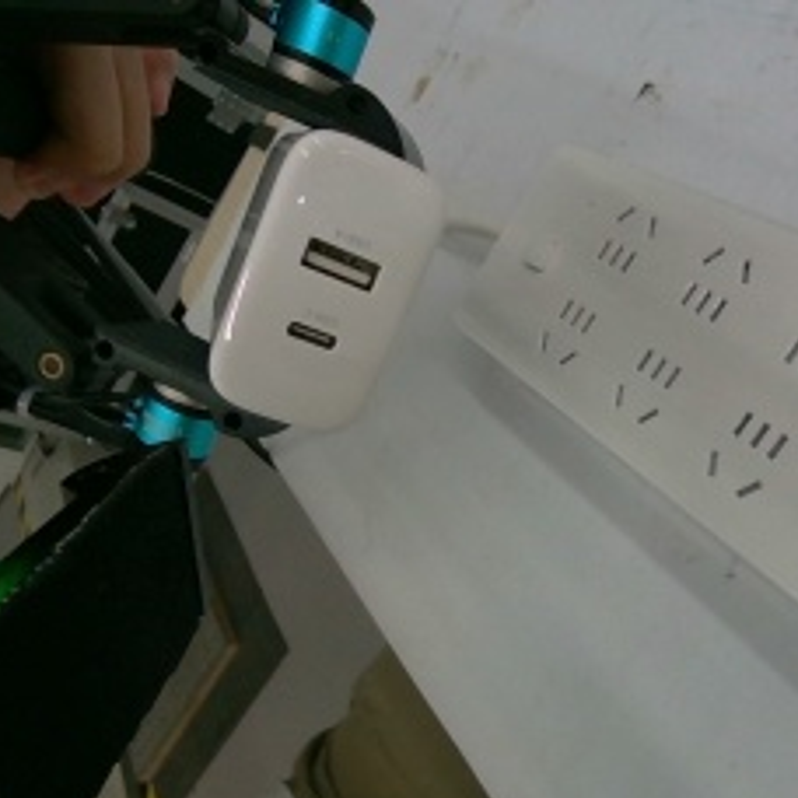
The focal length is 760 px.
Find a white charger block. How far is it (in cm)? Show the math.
Pixel: (344, 218)
Edge pixels: (265, 413), (374, 148)
Size in pixels = √((374 - 265)² + (413 - 148)²) = 287 px
Actual size ≈ 4.6 cm
Depth = focal length × actual size / size in pixels = 760 × 4.6 / 287 = 12.2 cm
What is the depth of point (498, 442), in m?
0.324
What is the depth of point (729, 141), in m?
0.286
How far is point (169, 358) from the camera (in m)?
0.137
